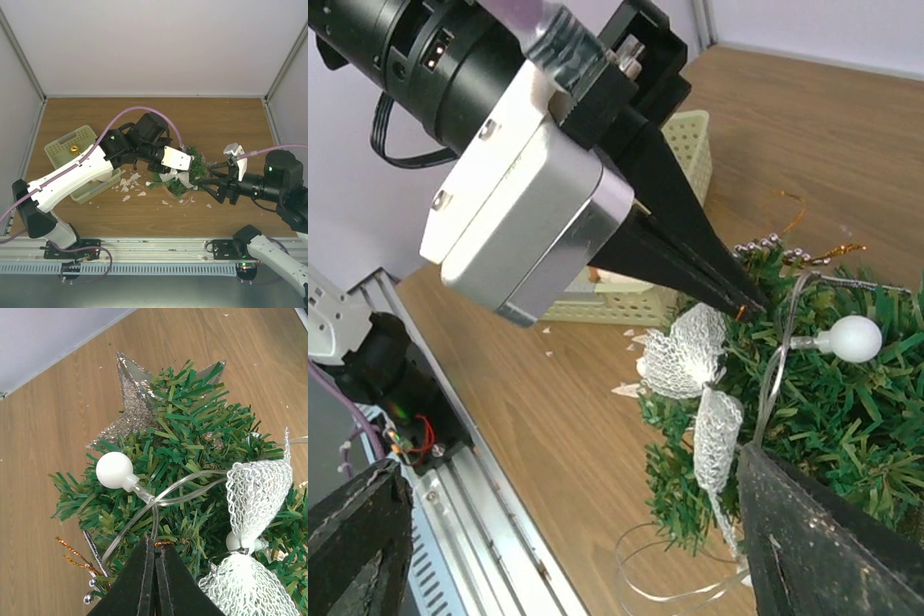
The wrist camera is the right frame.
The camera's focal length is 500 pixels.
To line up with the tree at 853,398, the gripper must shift right.
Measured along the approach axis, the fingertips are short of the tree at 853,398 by 7 cm.
